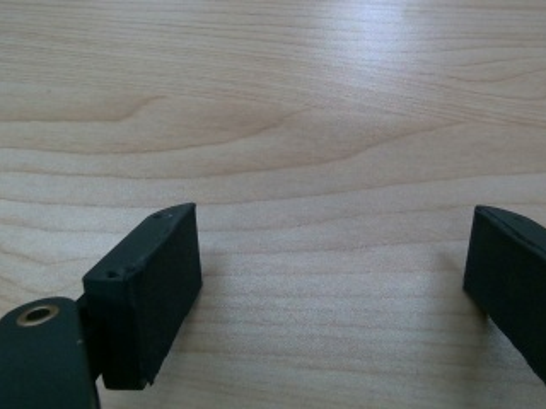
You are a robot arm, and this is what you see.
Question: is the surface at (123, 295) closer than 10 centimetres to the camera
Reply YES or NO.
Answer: YES

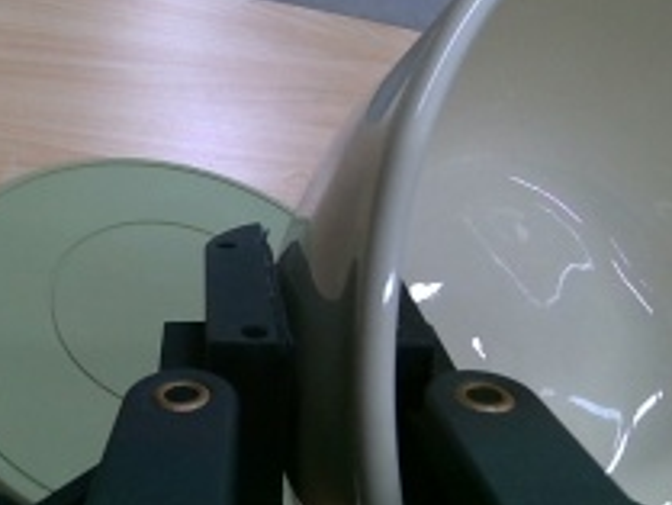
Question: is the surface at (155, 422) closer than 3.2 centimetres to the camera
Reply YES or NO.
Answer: NO

